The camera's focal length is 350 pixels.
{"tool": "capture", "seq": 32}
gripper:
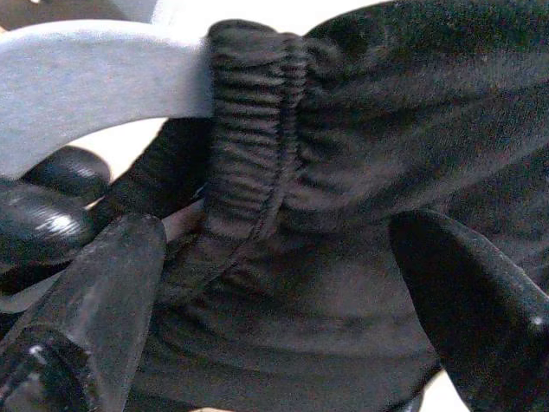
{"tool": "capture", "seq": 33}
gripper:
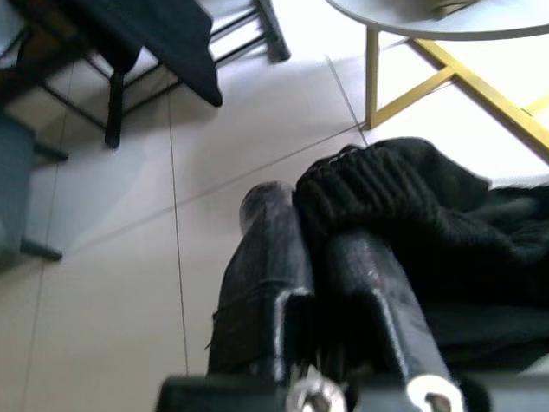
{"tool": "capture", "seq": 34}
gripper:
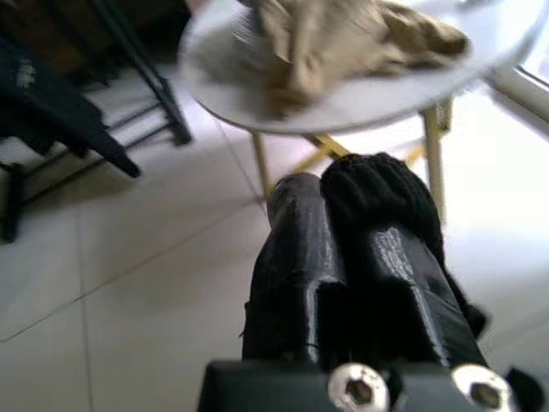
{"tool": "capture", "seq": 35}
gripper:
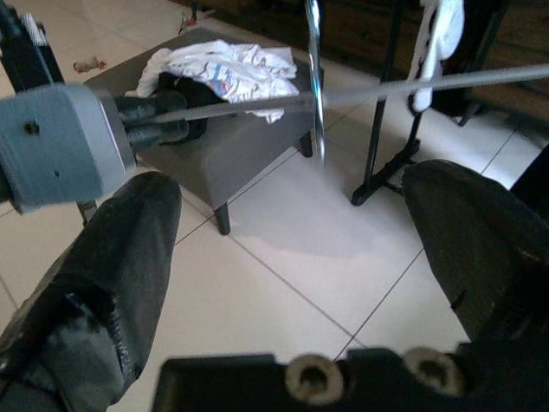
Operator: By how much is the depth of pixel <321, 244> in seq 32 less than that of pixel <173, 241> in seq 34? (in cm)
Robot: 89.3 centimeters
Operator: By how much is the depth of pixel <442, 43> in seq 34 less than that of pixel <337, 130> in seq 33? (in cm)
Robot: 50.6 centimeters
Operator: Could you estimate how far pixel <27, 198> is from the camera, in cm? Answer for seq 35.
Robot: 14.4 centimeters
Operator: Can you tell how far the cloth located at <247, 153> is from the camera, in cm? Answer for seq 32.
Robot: 9.1 centimeters
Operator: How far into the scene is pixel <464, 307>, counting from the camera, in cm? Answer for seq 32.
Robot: 7.3 centimeters
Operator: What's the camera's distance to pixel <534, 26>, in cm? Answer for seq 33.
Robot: 30.1 centimeters
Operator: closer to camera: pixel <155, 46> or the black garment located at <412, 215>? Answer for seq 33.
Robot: The black garment located at <412, 215>
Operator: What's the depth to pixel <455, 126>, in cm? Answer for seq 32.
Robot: 9.6 centimeters
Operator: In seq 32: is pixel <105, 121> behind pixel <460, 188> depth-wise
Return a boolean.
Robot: False
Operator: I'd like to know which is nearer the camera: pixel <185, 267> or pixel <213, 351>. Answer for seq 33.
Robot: Pixel <213, 351>
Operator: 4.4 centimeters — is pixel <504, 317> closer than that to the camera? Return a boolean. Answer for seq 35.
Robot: False
